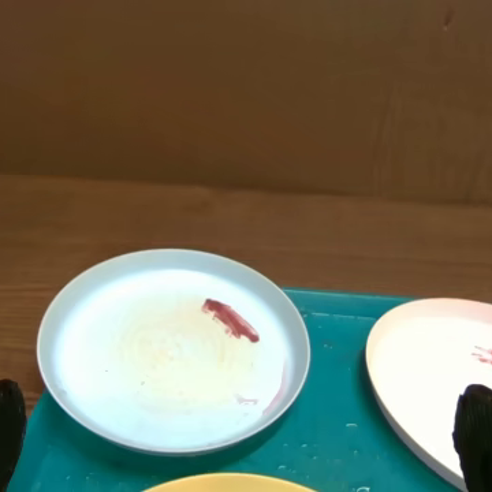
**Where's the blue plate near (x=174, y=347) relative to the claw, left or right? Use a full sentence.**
To center on the blue plate near (x=174, y=347), the arm must translate left.

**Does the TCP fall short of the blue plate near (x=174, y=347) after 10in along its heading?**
Nope.

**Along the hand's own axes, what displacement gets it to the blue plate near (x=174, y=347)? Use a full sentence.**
In the gripper's own frame, the offset from the fingertips to the blue plate near (x=174, y=347) is 1.9in to the left, 5.3in down and 7.3in forward.

